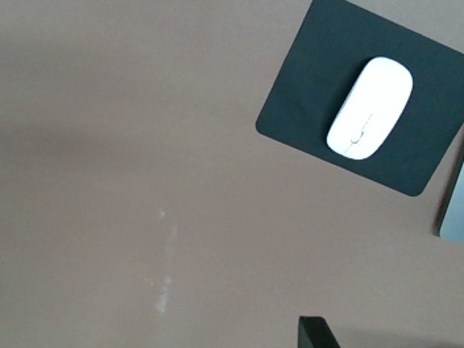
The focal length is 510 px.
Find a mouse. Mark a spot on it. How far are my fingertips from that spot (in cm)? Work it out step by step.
Where the fingertips would meet: pixel (150, 328), depth ≈ 16.4 cm
Mouse: pixel (378, 96), depth ≈ 52.3 cm
Ahead = object depth - fingertip depth = 52.3 - 16.4 = 35.9 cm
Right of the fingertips ≈ 21.2 cm
Down from the fingertips ≈ -10.1 cm
Total distance = √(ahead² + right² + down²) = √(35.9² + 21.2² + (-10.1)²) = 42.9 cm
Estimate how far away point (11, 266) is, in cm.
62.4
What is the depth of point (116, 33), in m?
0.54
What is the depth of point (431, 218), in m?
0.59
